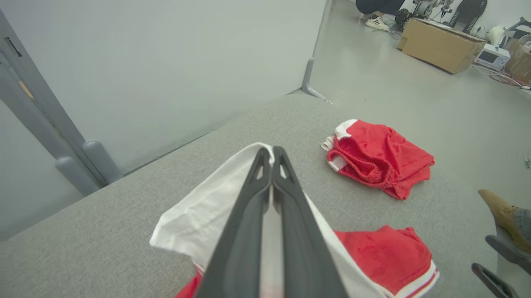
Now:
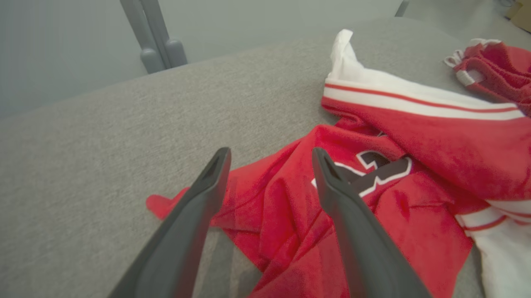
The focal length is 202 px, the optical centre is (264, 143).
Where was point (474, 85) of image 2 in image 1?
[339, 172]
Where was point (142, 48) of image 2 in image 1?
[56, 158]
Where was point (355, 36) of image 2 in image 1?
[251, 134]
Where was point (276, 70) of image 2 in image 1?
[176, 196]
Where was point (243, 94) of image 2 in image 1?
[143, 236]
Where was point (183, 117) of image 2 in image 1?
[85, 279]
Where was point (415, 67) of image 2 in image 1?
[296, 160]
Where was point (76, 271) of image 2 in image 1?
out of view
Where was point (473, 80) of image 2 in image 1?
[337, 168]
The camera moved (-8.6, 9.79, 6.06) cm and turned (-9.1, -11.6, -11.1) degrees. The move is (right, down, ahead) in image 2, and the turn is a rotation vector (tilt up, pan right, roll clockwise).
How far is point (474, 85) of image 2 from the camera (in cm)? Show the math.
In image 1: (339, 172)
Lens distortion: too large to triangulate
Depth ≈ 24.2 cm
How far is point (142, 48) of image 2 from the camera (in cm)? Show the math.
In image 1: (56, 158)
Lens distortion: too large to triangulate
Depth ≈ 46.7 cm
